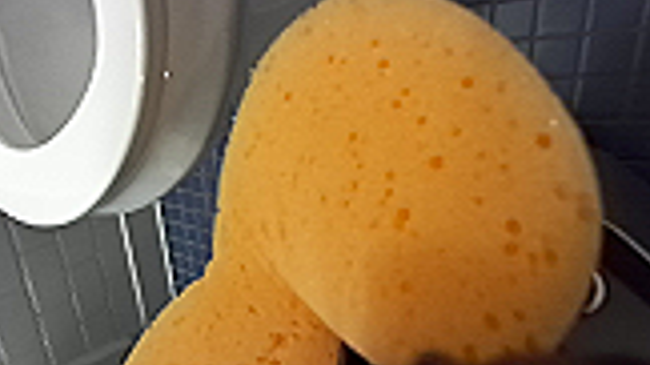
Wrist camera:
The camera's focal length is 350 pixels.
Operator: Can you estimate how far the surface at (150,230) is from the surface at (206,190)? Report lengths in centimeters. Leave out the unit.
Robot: 28.5
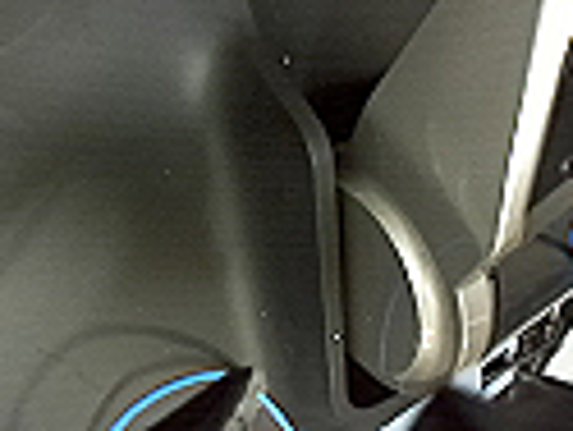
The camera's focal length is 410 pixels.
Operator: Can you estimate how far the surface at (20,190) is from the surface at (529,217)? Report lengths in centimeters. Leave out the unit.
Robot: 17.8
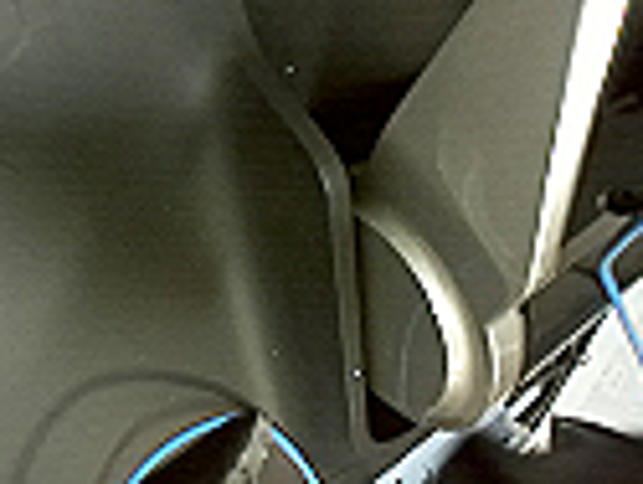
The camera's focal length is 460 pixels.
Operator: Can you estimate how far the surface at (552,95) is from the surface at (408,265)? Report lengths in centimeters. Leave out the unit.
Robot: 7.1
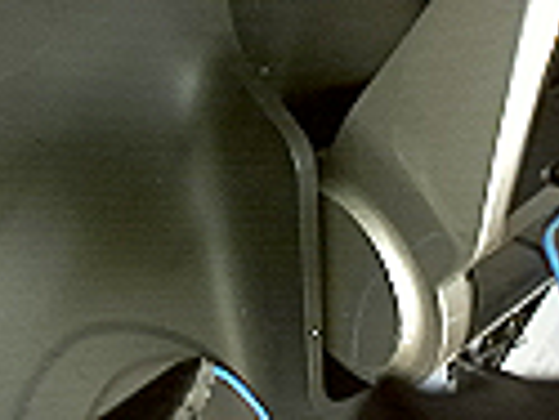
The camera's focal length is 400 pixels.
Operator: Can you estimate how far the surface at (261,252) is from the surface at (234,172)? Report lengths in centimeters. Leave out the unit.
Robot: 4.1
